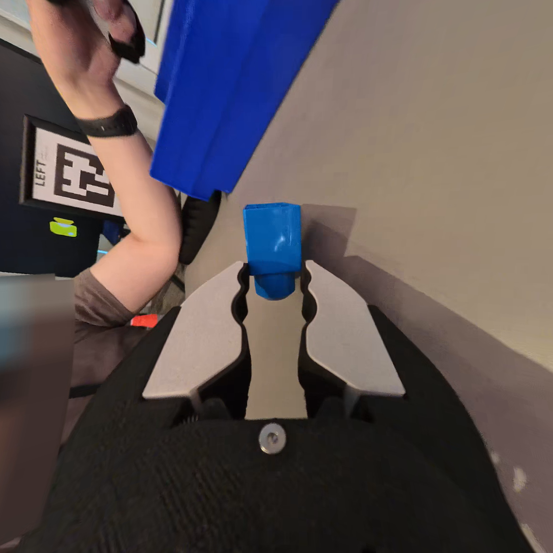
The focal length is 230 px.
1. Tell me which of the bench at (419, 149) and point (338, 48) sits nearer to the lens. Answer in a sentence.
The bench at (419, 149) and point (338, 48) differ in depth, and the closer of them is the bench at (419, 149).
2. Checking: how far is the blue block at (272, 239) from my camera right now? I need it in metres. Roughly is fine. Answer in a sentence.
The blue block at (272, 239) has a depth from the camera of 0.13m.
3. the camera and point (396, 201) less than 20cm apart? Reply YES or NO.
YES
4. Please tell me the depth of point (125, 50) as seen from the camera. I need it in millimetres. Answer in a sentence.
Along the camera's viewing axis, point (125, 50) is 233mm out.
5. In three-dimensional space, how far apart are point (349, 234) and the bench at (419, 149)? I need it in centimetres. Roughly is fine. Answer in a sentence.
The distance from point (349, 234) to the bench at (419, 149) is 6cm.
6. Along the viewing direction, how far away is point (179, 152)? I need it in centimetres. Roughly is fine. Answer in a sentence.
Measured from the camera, point (179, 152) is 25cm away.
